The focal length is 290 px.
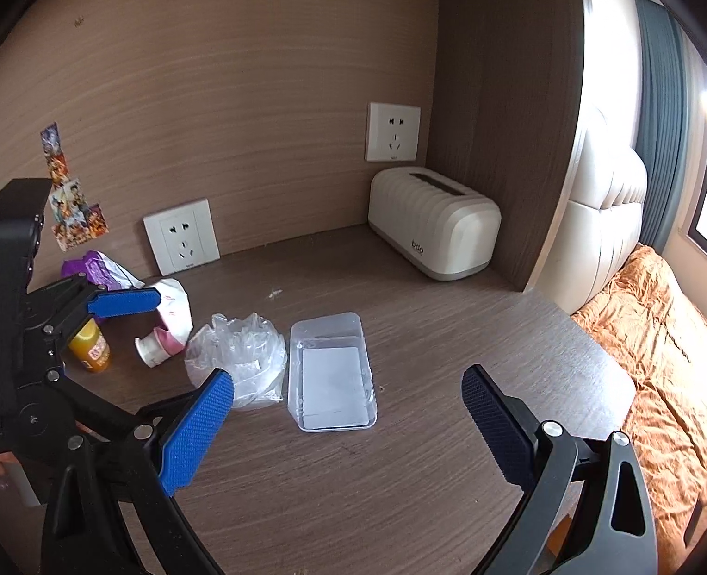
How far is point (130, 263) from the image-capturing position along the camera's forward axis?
28.5 cm

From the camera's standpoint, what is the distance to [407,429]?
0.186 meters

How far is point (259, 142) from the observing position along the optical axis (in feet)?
0.950

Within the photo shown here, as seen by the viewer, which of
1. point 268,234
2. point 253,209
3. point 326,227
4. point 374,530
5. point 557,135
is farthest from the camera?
point 326,227

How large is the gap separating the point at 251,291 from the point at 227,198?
0.400 feet

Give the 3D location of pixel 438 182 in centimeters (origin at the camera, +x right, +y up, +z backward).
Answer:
(10.9, 13.5, -33.6)

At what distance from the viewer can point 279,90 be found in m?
0.261

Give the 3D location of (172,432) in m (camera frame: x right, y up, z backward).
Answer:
(-0.054, -0.043, -0.064)

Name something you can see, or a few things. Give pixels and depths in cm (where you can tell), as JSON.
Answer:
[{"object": "desk", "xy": [395, 498], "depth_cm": 14.4}, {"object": "clear plastic tray", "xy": [332, 373]}, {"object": "purple packet", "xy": [96, 269]}, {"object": "small orange bottle", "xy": [92, 348]}, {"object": "cream tissue box", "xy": [434, 230], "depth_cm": 29.2}, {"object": "crushed white-and-pink cup", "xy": [157, 348], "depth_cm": 19.7}]

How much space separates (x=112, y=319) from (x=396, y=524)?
351mm

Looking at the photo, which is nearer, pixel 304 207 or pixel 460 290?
pixel 460 290

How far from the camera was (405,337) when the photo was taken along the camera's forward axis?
25.7 cm

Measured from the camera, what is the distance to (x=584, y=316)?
56.3cm

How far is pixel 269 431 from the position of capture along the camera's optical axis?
17.8cm

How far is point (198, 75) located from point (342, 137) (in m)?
0.200

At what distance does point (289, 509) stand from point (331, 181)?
0.365m

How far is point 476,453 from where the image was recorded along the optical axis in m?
0.167

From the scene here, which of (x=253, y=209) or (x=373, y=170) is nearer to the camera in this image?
(x=253, y=209)
